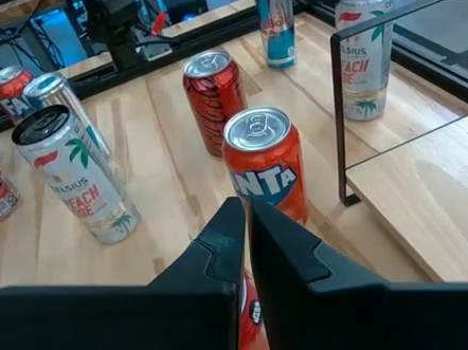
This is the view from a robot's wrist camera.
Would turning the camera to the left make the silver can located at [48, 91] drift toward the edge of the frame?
no
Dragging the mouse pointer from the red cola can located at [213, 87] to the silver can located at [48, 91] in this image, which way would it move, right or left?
left
